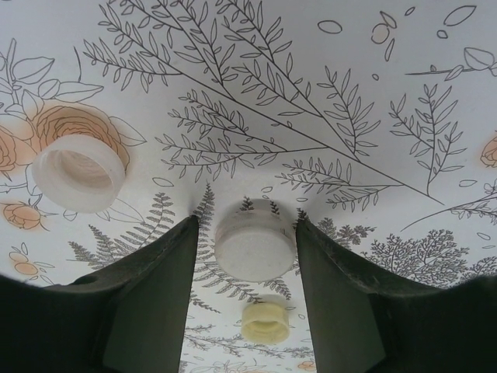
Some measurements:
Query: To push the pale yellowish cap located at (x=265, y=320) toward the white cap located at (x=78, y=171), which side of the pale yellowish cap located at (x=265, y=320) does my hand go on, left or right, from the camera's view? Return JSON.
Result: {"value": "right"}
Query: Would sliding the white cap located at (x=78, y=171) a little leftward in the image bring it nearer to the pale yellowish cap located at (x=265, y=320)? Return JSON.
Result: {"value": "no"}
